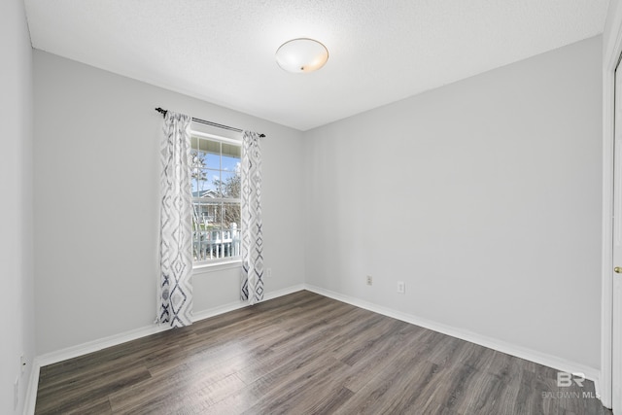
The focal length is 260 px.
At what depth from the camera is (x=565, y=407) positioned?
5.48ft

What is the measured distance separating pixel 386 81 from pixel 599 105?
1650mm

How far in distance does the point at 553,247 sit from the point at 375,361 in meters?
1.73

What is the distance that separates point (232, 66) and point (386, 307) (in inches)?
123

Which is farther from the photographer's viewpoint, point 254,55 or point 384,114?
point 384,114

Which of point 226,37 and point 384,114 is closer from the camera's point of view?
point 226,37

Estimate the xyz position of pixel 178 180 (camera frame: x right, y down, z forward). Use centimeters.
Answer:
(-145, -30, 285)

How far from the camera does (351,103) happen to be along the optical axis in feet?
10.6

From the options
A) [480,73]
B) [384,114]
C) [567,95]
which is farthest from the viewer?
[384,114]

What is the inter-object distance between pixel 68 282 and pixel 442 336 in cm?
348

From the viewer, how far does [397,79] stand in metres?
2.64

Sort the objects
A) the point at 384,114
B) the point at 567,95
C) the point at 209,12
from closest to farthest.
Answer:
the point at 209,12, the point at 567,95, the point at 384,114

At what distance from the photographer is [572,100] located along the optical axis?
81.0 inches

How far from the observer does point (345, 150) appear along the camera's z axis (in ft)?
12.2

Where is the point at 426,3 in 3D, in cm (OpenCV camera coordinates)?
(75, -132, 169)

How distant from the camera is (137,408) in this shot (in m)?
1.67

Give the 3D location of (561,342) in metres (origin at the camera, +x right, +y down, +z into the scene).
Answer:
(1.99, 1.08, 2.08)

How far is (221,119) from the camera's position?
10.9 ft

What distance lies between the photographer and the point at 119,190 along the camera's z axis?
253 cm

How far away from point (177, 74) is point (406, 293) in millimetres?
3372

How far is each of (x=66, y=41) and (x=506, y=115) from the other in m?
3.75

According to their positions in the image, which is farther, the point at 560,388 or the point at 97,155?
the point at 97,155

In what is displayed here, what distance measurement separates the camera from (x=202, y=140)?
129 inches
